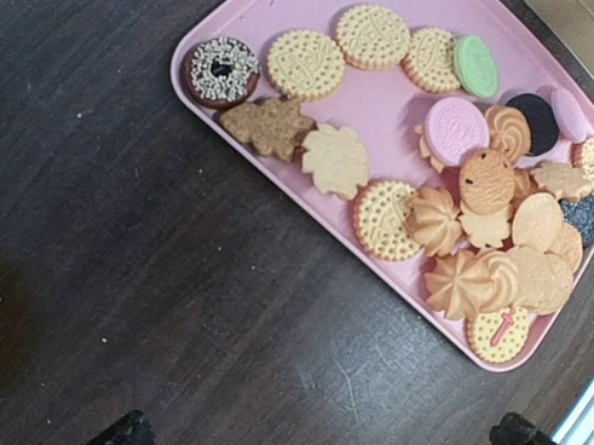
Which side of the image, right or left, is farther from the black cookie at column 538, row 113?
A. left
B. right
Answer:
A.
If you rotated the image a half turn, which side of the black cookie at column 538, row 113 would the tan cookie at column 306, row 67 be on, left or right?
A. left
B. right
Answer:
B.
